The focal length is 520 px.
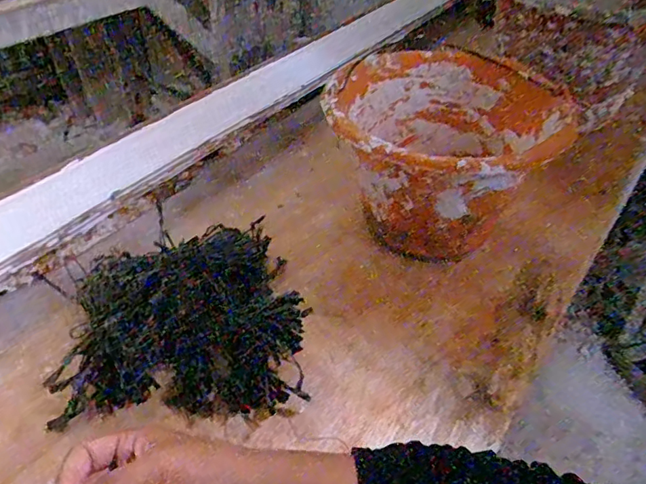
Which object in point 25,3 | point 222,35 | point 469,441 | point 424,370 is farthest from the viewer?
point 222,35

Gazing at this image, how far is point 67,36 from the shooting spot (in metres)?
2.145

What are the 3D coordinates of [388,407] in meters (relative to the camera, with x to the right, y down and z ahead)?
(0.057, 0.144, 0.450)

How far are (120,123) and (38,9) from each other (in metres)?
1.017

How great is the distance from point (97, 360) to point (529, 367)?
389 mm

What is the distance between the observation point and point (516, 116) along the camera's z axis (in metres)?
0.573

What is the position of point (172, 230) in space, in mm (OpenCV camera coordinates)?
(-179, -14, 615)

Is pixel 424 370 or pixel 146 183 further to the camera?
pixel 146 183

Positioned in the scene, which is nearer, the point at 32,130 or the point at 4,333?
the point at 4,333

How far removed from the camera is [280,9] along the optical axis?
6.706 feet

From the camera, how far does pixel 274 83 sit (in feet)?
2.700

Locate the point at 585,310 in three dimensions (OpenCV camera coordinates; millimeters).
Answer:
(265, 69, 523)

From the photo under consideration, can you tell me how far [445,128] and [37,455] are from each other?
55.2 cm

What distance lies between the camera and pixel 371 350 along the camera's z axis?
498mm

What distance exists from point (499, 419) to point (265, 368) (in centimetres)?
20.7

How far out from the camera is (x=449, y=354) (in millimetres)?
485

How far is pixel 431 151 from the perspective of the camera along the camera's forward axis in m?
0.676

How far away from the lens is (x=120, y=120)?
2.307 meters

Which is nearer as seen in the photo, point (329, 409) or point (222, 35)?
point (329, 409)

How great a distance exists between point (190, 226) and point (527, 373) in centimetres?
39.7

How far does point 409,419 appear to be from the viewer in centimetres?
43.9

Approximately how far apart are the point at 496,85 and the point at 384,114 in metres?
0.132

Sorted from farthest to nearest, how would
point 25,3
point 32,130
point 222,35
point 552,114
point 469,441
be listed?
point 32,130 > point 222,35 > point 25,3 > point 552,114 > point 469,441
